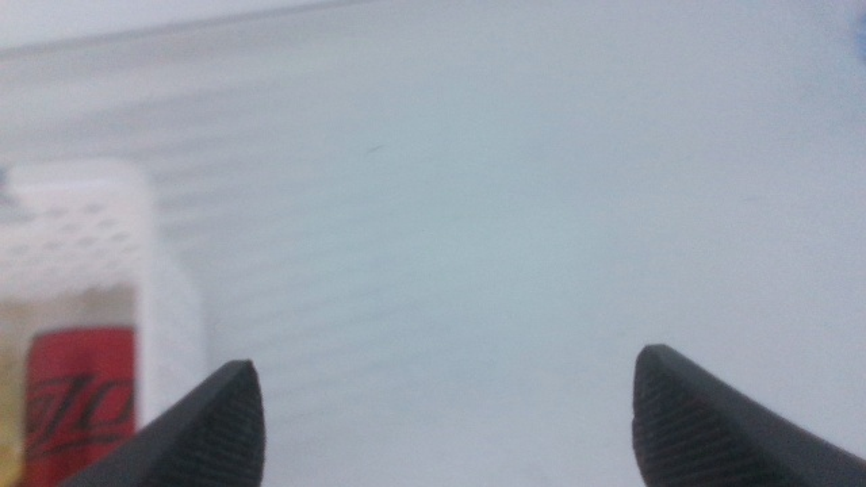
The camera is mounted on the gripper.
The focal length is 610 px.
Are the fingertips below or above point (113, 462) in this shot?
above
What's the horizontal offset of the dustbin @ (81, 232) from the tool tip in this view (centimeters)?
16.6cm to the left
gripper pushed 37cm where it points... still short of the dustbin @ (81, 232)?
nope
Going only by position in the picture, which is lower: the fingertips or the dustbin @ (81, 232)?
the fingertips
